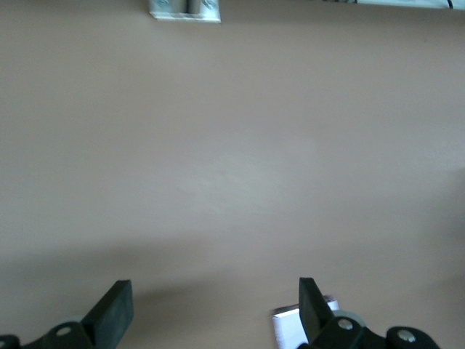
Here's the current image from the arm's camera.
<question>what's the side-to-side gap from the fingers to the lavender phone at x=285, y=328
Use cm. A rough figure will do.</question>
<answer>right by 7 centimetres</answer>
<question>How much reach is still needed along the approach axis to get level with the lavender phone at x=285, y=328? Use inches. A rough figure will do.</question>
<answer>6 inches</answer>
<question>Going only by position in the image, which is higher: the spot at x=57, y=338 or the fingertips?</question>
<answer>the fingertips</answer>
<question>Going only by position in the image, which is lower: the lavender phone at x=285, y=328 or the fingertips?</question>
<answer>the lavender phone at x=285, y=328</answer>
